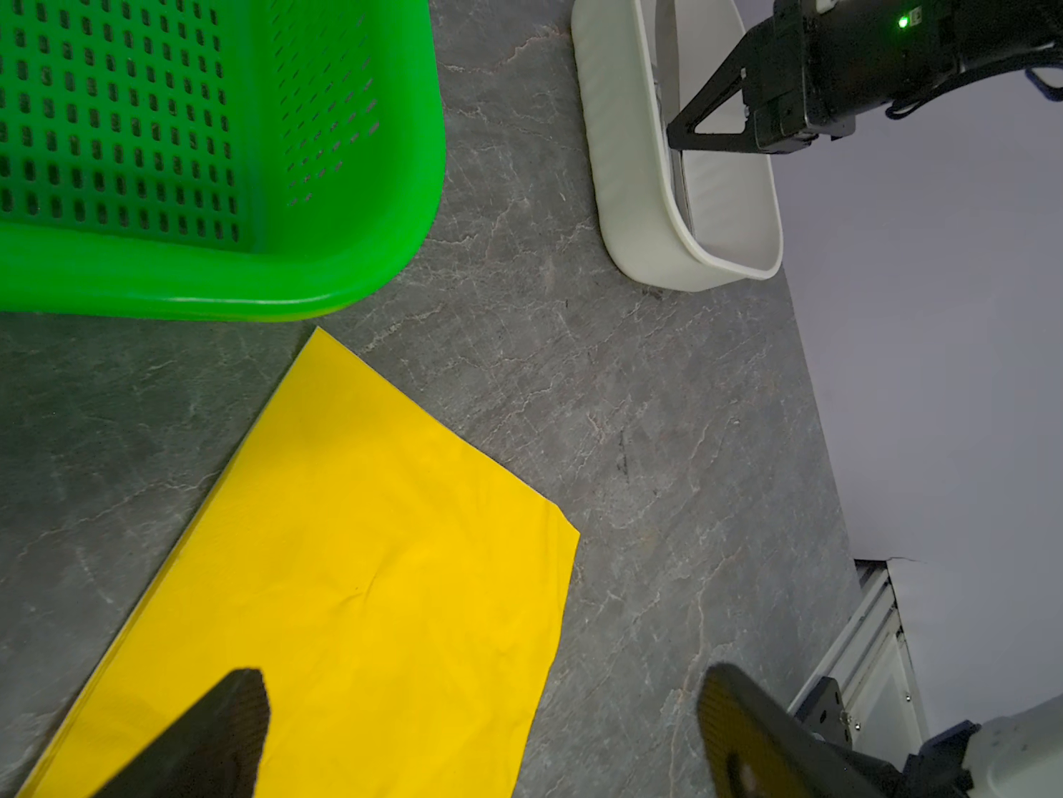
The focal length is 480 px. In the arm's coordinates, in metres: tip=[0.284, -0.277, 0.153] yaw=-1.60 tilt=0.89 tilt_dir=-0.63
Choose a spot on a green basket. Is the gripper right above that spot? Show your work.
Green basket: at (181, 159)
Going straight down, the gripper lands at: (284, 619)
Gap right in the picture ≈ -0.057 m
Gap up in the picture ≈ 0.173 m
Picture right, in the arm's axes = (cos(yaw), sin(yaw)) = (cos(-1.60), sin(-1.60)) = (-0.029, -1.000)
Picture up, in the arm's axes = (-sin(yaw), cos(yaw)) = (1.000, -0.029)
Move = gap right × picture right + gap up × picture up = -0.057 × (-0.029, -1.000) + 0.173 × (1.000, -0.029) = (0.175, 0.052) m
Target = tip + move = (0.284, -0.277) + (0.175, 0.052) = (0.459, -0.225) m
Distance to move = √(0.175² + 0.052²) = 0.183 m
Lined up (within 0.02 m)? 0.183 ≥ 0.02, so no
